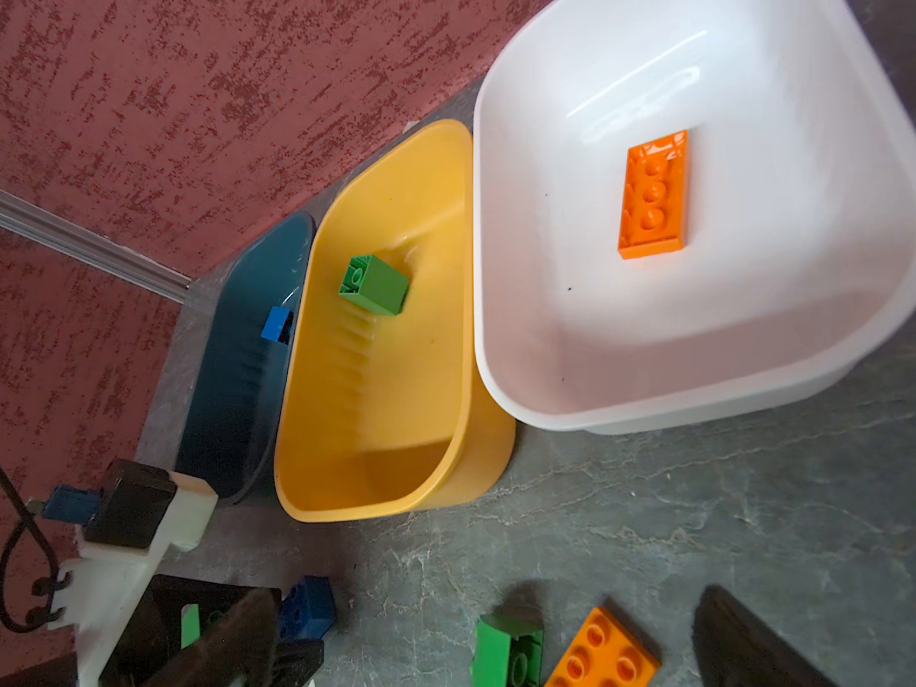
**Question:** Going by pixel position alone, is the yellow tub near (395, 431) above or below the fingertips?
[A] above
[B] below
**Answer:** A

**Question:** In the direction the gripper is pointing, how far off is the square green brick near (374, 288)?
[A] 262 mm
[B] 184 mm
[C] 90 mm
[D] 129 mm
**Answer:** A

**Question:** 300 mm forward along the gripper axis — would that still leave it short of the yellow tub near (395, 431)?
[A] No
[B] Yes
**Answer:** A

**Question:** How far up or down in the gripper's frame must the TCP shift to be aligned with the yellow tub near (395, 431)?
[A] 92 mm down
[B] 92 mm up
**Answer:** A

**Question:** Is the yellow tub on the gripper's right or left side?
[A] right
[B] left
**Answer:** B

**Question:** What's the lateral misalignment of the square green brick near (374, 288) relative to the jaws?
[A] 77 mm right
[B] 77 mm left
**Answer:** B

